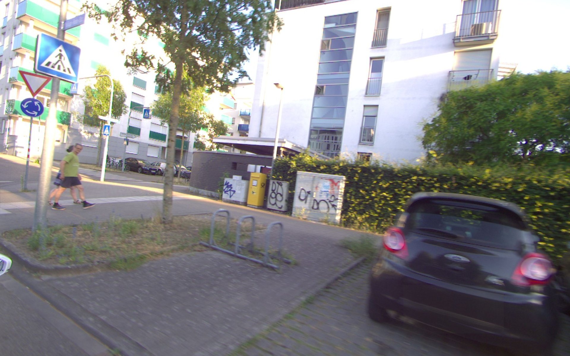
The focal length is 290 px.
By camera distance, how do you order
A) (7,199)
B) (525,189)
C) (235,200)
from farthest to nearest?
(235,200) > (7,199) > (525,189)

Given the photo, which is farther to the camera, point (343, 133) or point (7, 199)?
point (343, 133)

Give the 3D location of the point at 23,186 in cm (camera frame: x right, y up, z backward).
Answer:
(-1050, 0, -1168)

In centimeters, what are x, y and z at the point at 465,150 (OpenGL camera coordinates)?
(763, 147, -1251)

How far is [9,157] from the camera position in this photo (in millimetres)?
25043

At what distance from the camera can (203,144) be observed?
134ft

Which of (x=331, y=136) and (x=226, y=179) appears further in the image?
(x=331, y=136)

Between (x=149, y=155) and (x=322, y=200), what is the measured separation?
113 ft

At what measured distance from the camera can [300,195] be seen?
989 cm

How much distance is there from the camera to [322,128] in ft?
67.9

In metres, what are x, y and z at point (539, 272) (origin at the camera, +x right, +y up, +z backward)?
(2.18, -0.72, -2.52)

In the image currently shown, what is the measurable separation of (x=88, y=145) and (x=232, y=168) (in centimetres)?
2712

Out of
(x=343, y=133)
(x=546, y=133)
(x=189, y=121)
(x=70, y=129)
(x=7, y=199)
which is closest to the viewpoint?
(x=7, y=199)

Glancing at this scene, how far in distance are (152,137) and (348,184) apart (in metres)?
35.2

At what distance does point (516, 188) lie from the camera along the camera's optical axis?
7.18 meters

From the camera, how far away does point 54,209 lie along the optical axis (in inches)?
289

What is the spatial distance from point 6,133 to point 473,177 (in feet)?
121

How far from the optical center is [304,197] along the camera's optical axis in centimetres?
991

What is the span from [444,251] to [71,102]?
3653 cm

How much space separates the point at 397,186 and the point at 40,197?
35.0ft

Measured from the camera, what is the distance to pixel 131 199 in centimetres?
996

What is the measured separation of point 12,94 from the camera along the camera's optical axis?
2708 centimetres

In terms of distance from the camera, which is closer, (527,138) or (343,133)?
(527,138)
